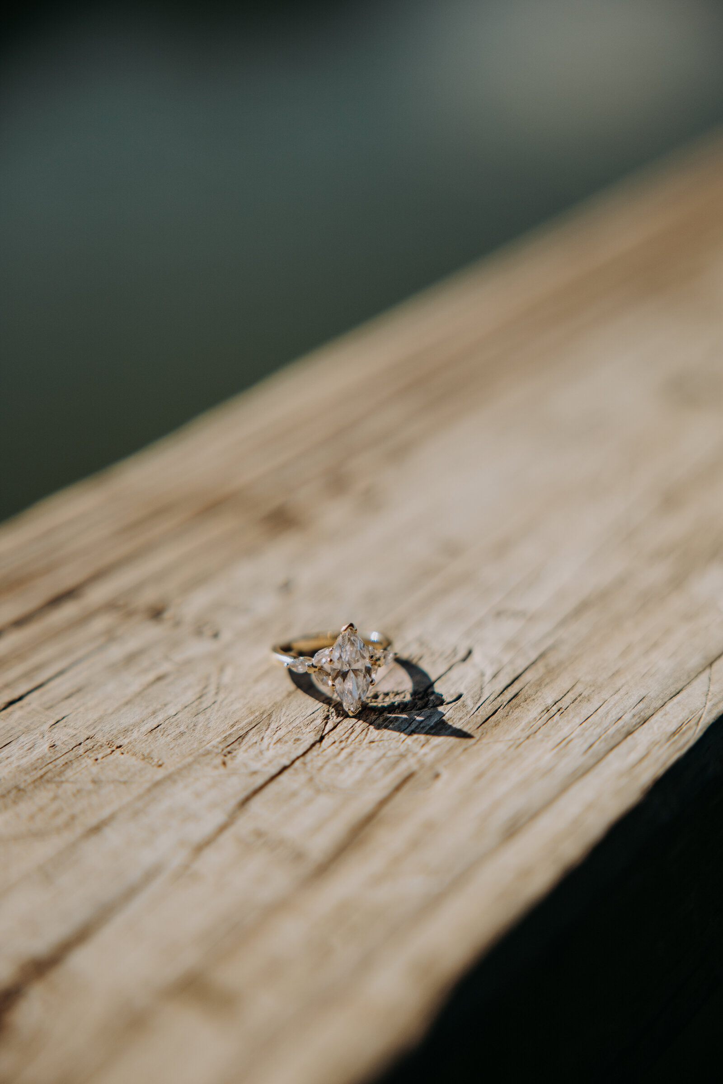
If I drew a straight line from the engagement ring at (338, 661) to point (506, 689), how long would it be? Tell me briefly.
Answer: I'd say 2.7 cm.
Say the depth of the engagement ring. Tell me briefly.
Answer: 15.8 cm.
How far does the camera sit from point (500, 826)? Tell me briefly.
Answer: Roughly 12.8 cm from the viewpoint.
